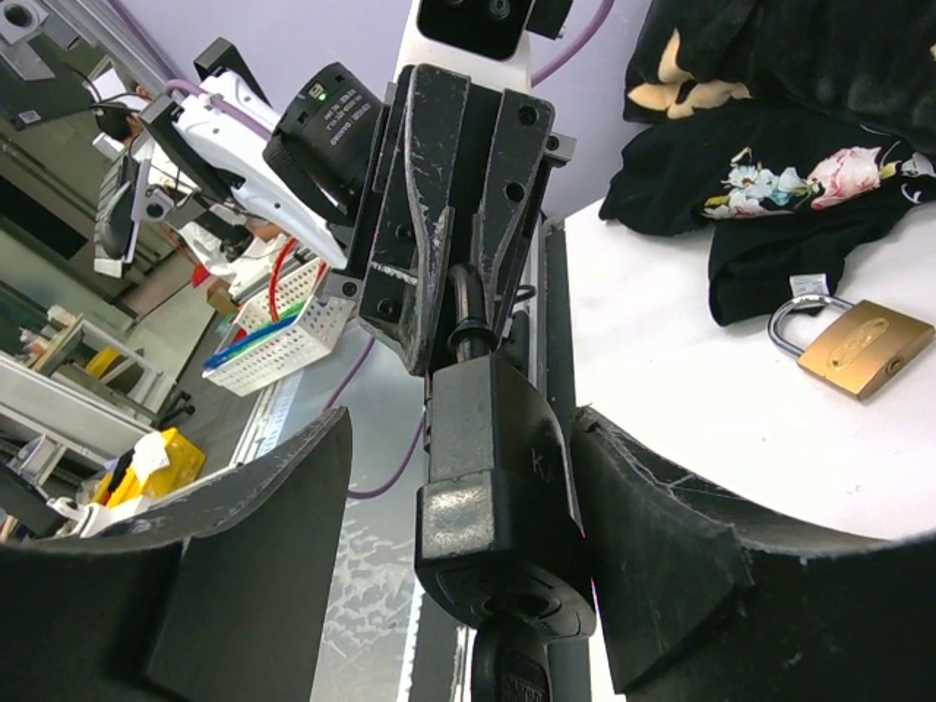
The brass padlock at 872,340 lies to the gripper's right.
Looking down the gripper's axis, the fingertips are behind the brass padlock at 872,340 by 17 cm.
